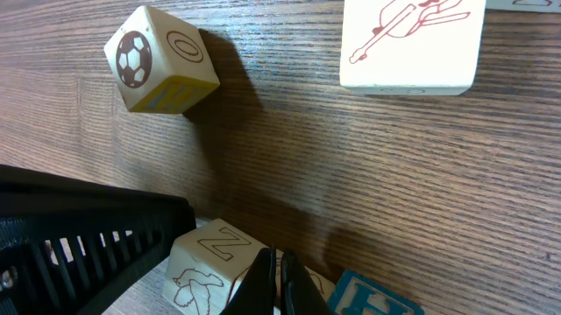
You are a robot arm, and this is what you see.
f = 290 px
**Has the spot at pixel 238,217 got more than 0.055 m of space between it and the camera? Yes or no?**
Yes.

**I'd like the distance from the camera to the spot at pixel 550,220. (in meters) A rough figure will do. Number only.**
0.08

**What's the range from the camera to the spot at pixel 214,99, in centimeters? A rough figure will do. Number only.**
13

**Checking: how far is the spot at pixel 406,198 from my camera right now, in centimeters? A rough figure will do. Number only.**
10

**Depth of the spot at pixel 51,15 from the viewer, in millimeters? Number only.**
183

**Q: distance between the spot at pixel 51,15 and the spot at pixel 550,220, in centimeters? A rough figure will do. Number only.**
27

